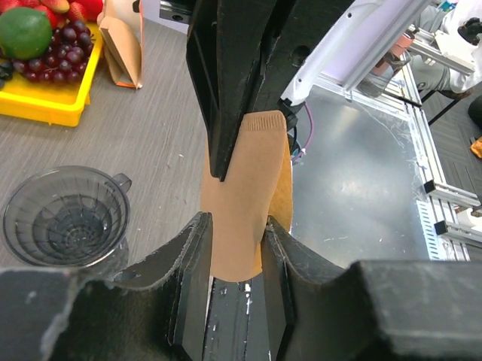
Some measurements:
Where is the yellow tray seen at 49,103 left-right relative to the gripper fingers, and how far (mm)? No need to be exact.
Left: 282 mm.
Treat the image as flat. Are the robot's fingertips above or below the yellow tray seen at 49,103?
Below.
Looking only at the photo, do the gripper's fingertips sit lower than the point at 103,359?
No.
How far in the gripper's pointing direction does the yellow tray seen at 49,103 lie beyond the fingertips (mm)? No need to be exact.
Approximately 292 mm.
